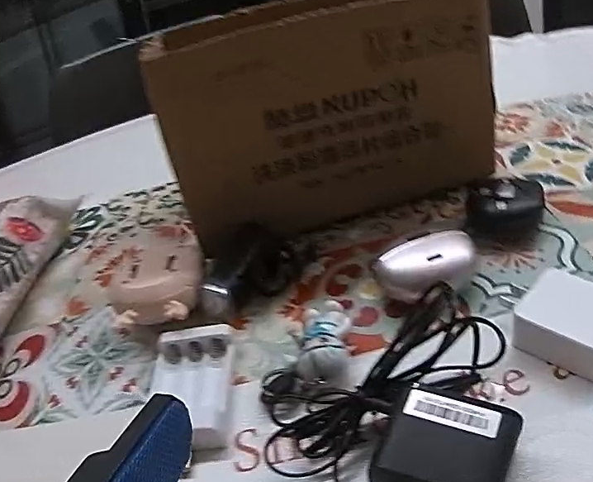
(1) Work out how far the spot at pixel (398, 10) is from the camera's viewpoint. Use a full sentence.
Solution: From where the picture was taken, the spot at pixel (398, 10) is about 0.286 m away.
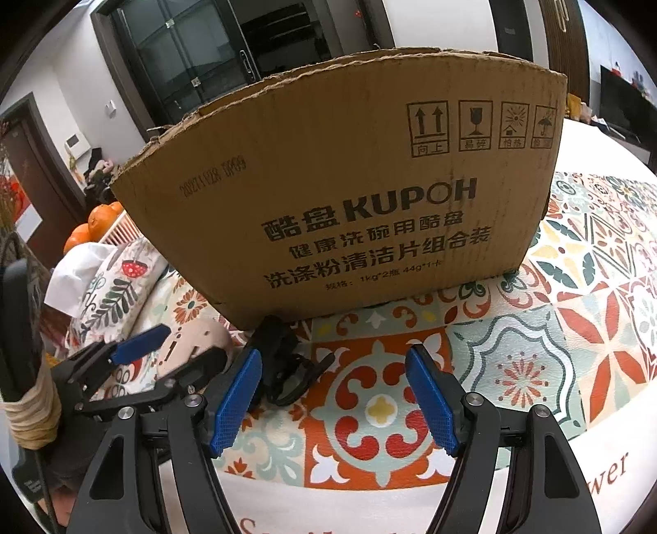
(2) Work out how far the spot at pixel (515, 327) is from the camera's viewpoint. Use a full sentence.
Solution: From where the picture was taken, the spot at pixel (515, 327) is about 0.138 m away.
